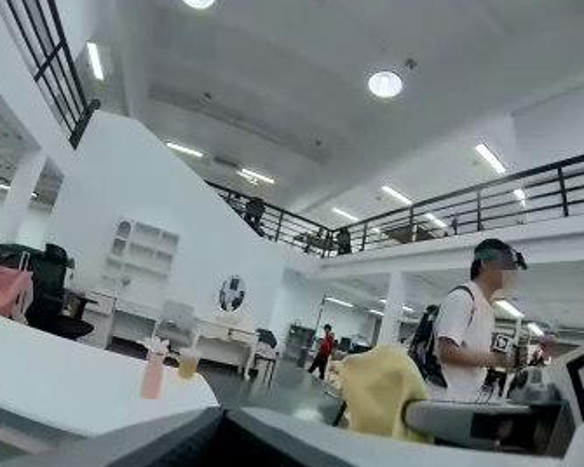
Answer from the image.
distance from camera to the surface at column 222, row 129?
7.48 m.
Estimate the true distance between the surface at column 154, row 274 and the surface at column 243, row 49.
4.90 m.
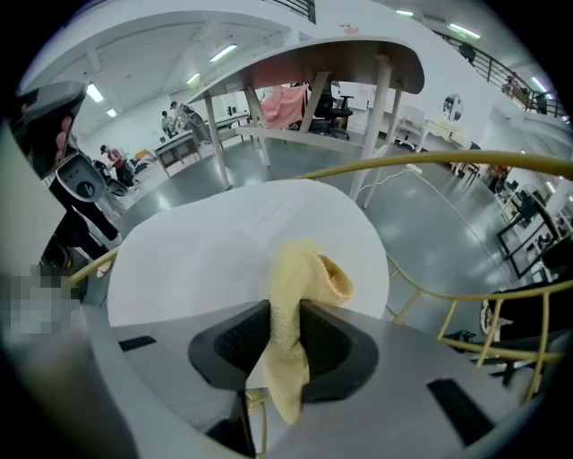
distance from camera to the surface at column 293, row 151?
1.49 m.
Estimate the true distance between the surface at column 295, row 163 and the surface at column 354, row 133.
2.14 m.
